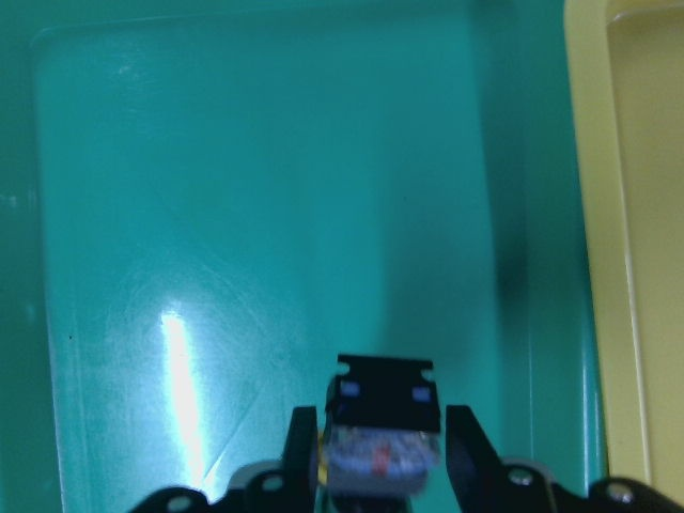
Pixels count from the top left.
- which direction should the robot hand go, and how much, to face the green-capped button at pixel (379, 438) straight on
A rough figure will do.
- Left 2 mm, up 12 mm.
